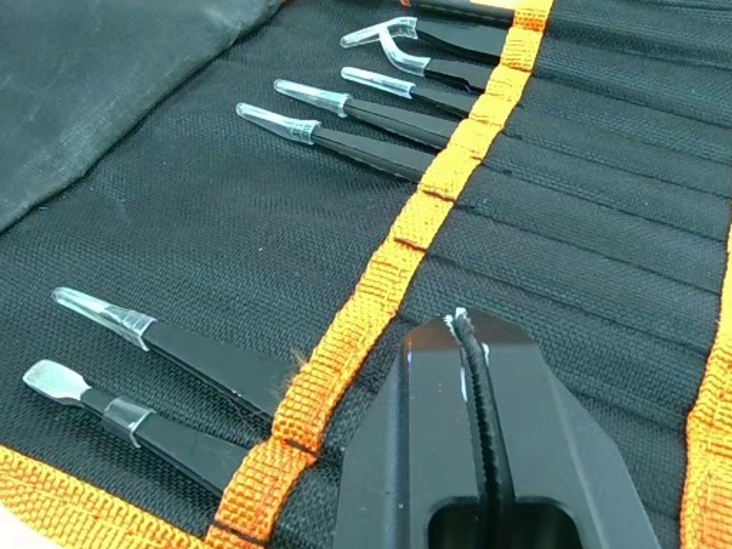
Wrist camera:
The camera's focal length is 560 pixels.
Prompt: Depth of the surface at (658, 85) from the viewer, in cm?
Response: About 14.8 cm

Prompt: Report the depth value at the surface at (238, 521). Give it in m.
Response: About 0.092 m

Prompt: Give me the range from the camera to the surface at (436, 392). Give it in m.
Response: About 0.072 m

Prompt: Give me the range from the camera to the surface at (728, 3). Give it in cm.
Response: About 15.2 cm

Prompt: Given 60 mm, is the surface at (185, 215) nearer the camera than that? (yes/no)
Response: No

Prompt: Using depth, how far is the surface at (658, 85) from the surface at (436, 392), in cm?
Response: About 12.4 cm

